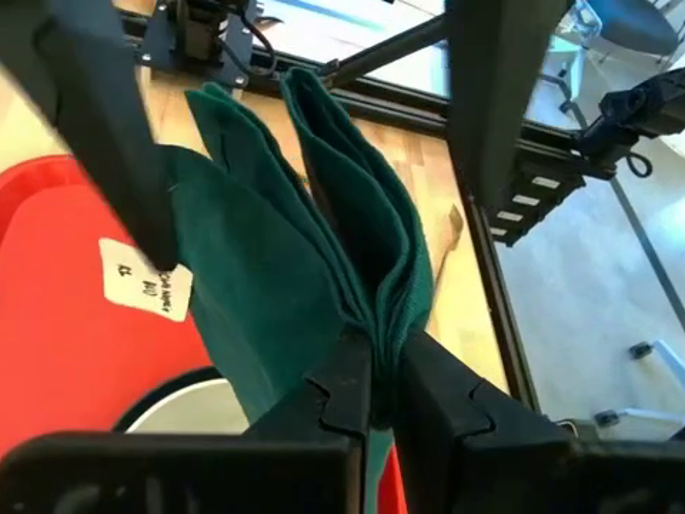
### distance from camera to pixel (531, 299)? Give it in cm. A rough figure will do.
168 centimeters.

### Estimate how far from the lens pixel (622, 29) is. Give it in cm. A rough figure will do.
193 centimeters.

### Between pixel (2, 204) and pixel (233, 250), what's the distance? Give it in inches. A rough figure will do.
14 inches.

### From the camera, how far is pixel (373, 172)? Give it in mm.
124 millimeters.

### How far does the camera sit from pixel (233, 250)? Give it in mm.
135 millimeters.

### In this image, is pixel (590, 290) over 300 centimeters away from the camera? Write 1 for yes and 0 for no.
0

